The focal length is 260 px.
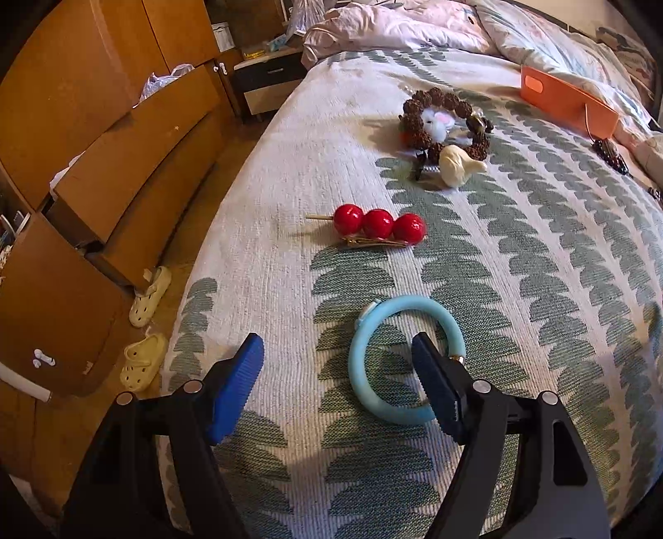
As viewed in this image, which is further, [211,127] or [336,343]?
[211,127]

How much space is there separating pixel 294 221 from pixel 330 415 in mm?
131

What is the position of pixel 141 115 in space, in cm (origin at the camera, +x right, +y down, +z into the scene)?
(-56.1, -45.2, 48.7)

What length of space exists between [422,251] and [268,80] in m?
1.520

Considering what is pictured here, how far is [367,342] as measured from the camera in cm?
11.2

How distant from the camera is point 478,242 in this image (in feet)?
0.486

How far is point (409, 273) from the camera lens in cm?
14.1

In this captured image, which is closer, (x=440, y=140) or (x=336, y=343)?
(x=336, y=343)

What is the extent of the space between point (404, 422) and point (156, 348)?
2.528 feet

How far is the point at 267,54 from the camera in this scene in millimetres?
1048

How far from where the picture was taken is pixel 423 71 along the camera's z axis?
0.418 meters

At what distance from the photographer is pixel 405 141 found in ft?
0.712

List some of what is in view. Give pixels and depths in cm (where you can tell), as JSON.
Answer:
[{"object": "red three-ball hair clip", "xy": [379, 226], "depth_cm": 14.1}, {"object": "light blue bangle", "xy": [373, 357]}, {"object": "brown bead bracelet", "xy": [439, 104]}]

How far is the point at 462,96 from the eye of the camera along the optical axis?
0.292 m

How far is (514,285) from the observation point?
12.7 centimetres

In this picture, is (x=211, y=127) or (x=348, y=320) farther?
(x=211, y=127)

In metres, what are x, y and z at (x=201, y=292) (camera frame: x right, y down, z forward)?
(-0.101, 0.017, 0.179)

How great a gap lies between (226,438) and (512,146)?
13.77 inches
